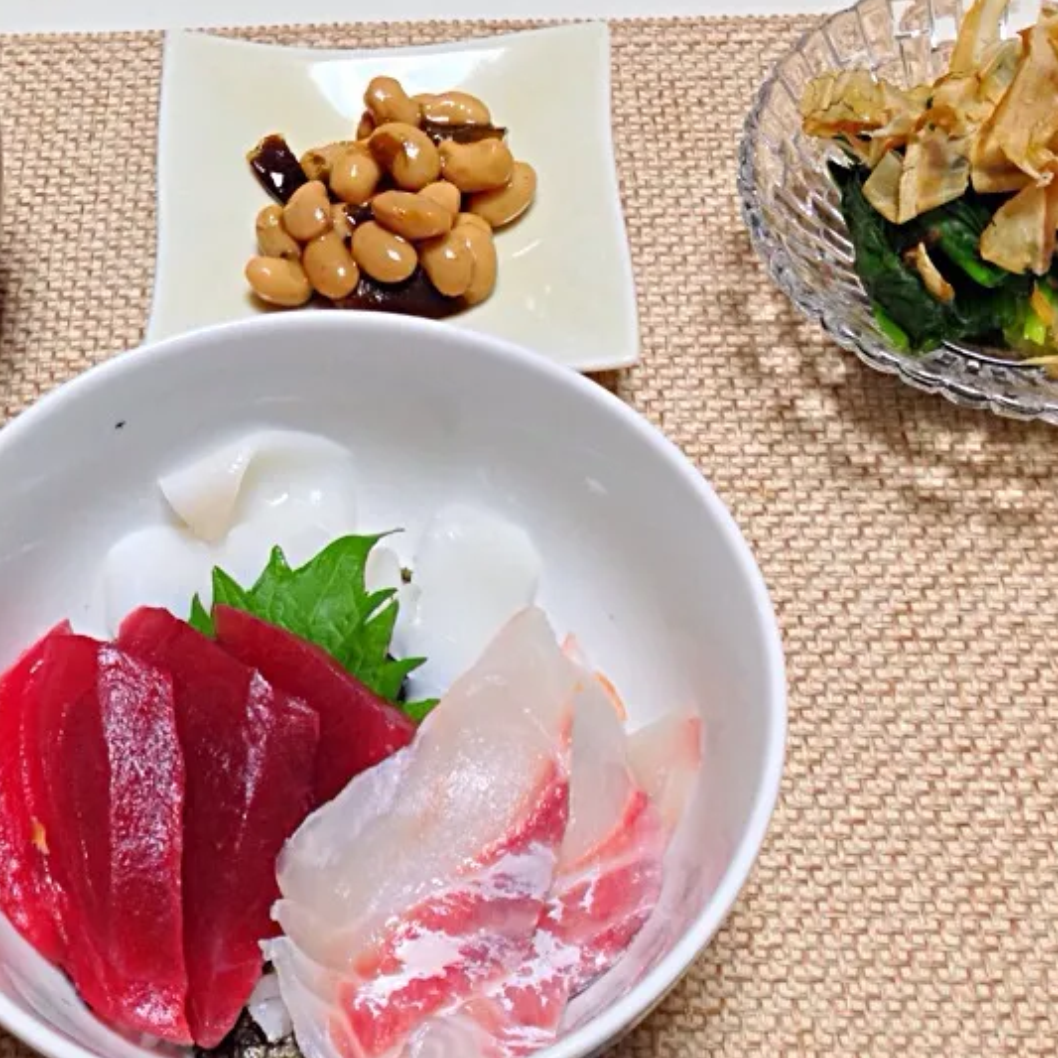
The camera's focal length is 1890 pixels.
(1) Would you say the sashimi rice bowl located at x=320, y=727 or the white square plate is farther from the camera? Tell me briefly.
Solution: The white square plate, I'd say.
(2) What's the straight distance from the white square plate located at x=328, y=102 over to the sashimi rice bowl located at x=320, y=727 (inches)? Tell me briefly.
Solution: roughly 7.8 in
